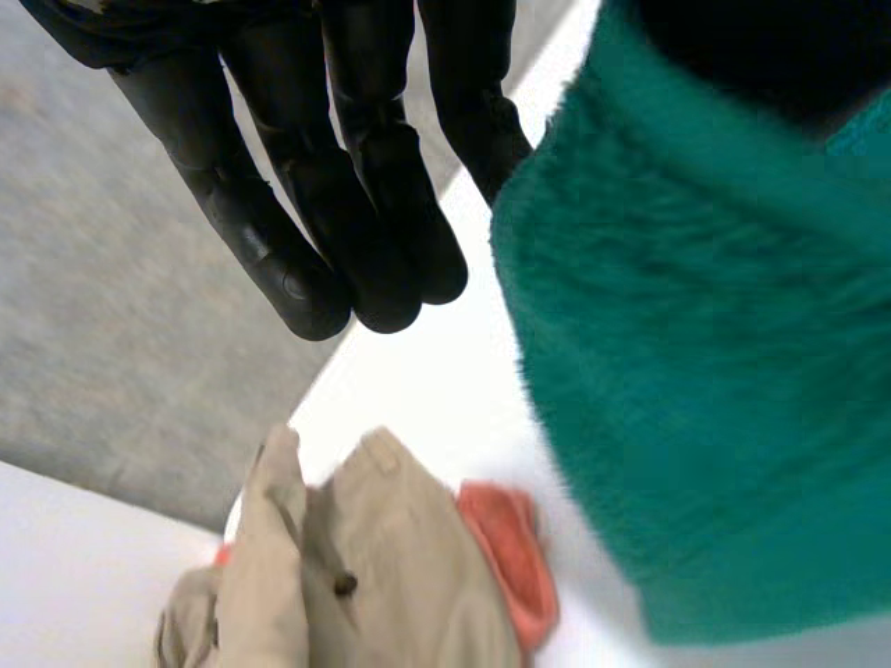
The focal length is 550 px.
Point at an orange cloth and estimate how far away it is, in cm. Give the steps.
Position in the image: (508, 555)
Edges: (485, 482), (552, 627)
Apparent size = √((552 - 485)² + (627 - 482)²) = 160 px
Physical size ≈ 9.3 cm
Distance = focal length × physical size / apparent size = 550 × 9.3 / 160 = 32.0 cm
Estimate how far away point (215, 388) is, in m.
0.646
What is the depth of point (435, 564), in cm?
32.1
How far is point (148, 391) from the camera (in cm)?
61.2
